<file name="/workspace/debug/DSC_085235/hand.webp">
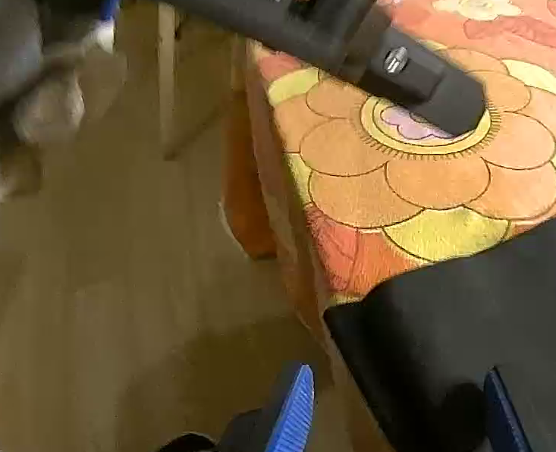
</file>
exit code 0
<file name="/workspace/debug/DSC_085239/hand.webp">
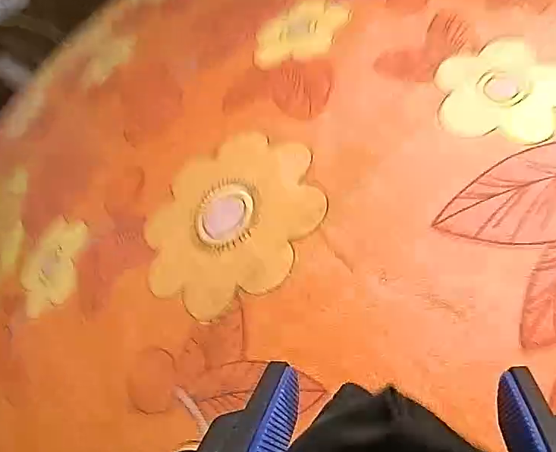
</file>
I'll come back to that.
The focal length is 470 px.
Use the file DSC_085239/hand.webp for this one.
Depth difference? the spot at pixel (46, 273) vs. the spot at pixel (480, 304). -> Around 5.2in.
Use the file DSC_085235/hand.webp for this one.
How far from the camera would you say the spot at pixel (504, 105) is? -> Around 8.4in.
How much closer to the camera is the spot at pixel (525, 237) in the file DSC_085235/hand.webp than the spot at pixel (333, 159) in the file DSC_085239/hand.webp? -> 3.5in.
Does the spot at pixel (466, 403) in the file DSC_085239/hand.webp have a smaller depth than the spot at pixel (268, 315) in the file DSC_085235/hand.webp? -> Yes.
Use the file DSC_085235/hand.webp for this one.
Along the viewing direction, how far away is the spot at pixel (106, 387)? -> Around 21.6in.
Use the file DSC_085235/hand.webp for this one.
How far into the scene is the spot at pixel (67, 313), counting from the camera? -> Around 25.0in.
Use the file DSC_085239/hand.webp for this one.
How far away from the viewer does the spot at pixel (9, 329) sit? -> Around 11.9in.
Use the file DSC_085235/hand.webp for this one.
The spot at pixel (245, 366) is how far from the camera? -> Around 20.8in.
